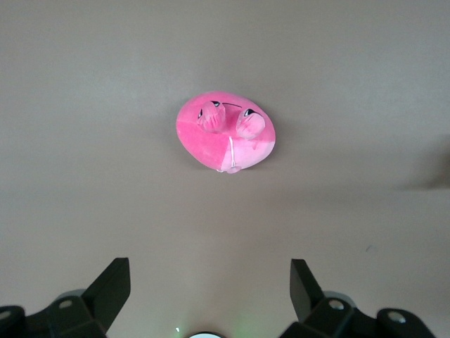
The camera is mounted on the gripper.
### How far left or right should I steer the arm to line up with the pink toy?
right 0.004 m

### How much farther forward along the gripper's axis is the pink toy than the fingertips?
0.312 m

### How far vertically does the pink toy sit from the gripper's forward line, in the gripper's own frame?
up 0.107 m

